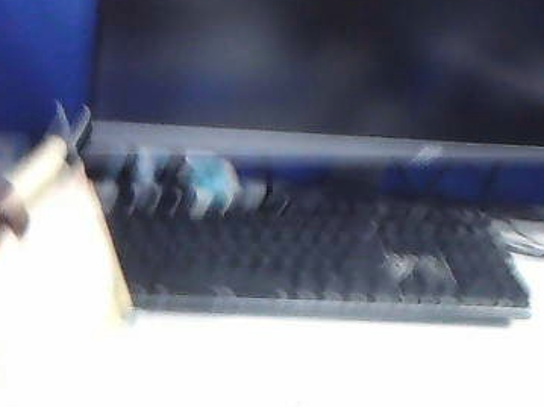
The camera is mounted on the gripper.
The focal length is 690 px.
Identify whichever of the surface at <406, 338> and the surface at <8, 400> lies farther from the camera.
the surface at <406, 338>
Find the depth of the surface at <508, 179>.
84.6 cm
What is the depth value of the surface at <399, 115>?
61.9 cm
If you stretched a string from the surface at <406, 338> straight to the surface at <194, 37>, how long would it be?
31.9 cm
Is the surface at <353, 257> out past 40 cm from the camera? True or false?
true
